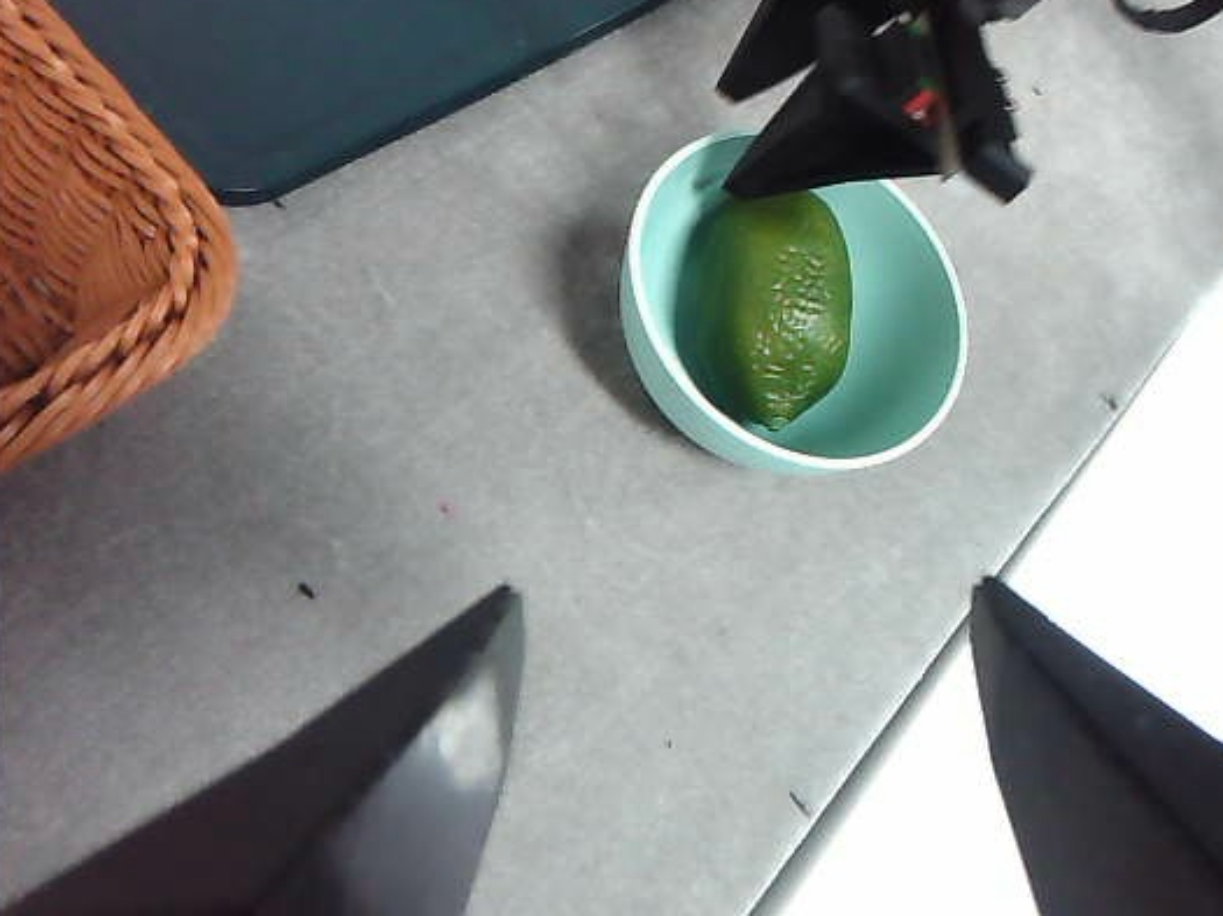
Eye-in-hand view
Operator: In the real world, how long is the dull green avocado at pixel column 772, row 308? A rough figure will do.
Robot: 8 centimeters.
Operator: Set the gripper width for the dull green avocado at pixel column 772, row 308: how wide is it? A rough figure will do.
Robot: 5 centimeters.
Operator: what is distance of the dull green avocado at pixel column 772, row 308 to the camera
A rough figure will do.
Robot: 34 centimeters.
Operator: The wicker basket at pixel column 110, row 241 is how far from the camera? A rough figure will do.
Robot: 27 centimeters.
